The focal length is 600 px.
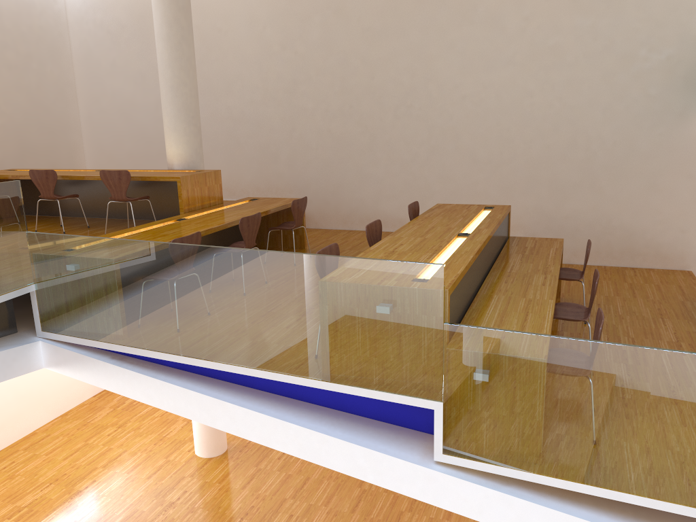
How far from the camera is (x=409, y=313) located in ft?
10.7

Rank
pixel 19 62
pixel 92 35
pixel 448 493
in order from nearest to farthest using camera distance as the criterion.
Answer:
pixel 448 493 → pixel 19 62 → pixel 92 35

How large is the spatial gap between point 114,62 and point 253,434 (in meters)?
7.27

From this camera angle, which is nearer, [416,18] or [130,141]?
[416,18]

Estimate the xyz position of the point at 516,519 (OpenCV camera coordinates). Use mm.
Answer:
(888, 1366, 3183)

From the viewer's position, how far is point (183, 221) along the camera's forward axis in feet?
18.8

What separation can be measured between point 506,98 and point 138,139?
5501 millimetres

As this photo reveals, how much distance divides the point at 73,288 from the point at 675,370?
382 cm

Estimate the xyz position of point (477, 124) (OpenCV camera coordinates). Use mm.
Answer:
(1598, -1682, 7440)

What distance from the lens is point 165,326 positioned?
4038 mm

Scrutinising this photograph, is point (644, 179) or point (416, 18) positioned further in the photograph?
point (416, 18)

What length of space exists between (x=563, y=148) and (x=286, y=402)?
4.92 m

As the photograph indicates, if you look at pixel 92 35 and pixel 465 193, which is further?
pixel 92 35

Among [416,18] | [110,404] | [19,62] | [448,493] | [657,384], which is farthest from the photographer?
[110,404]

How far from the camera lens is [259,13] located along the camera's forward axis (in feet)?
26.6

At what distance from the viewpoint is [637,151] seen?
688 centimetres

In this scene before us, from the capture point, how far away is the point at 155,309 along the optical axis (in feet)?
13.2

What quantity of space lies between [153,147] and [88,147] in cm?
127

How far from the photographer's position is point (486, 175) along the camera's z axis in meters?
7.54

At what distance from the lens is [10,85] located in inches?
329

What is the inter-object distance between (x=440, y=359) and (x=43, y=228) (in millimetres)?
5560

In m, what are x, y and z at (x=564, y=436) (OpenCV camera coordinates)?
(1.09, 0.88, 3.03)

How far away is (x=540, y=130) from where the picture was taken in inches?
283
